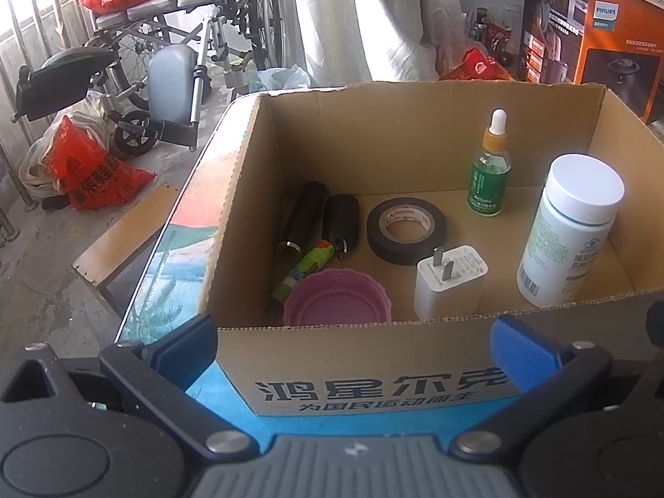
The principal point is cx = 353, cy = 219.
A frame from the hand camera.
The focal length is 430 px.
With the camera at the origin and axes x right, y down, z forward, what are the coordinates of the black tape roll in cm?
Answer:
(4.6, 0.9, 35.7)
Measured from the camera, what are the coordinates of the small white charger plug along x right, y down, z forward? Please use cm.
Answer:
(6.3, 4.0, 26.3)
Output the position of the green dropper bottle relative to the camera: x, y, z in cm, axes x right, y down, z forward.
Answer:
(11.6, -3.9, 34.4)
